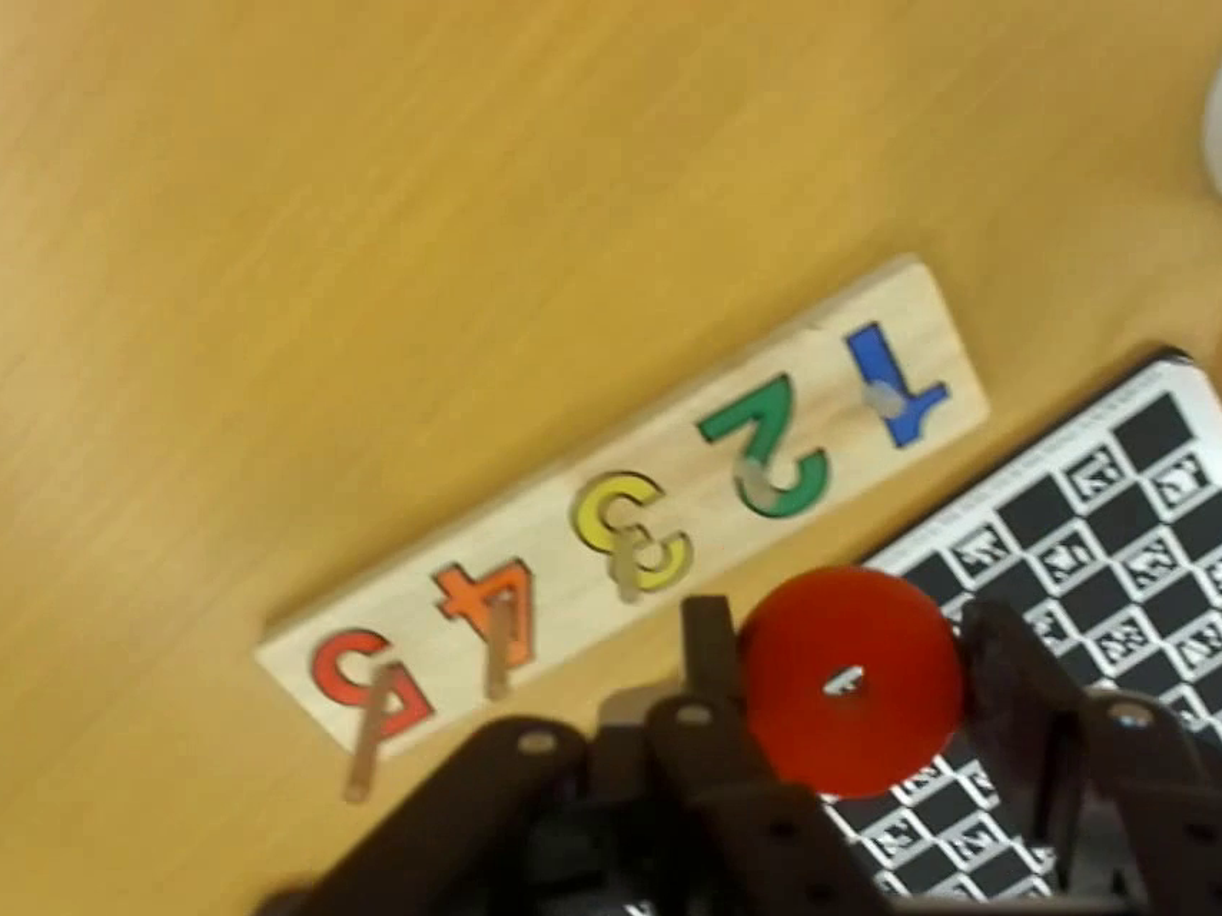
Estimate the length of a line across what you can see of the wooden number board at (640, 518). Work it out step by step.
Actual size ≈ 21.6 cm
Edge pixels: (309, 714), (957, 331)
Apparent size = √((957 - 309)² + (714 - 331)²) = 753 px
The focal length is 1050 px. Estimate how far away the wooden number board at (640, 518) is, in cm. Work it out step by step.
Depth = focal length × actual size / apparent size = 1050 × 21.6 / 753 = 30.1 cm
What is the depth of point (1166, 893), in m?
0.089
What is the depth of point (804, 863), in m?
0.092
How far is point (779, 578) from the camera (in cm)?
32.6
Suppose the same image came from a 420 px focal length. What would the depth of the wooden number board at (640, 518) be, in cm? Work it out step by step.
Depth = focal length × actual size / apparent size = 420 × 21.6 / 753 = 12.0 cm
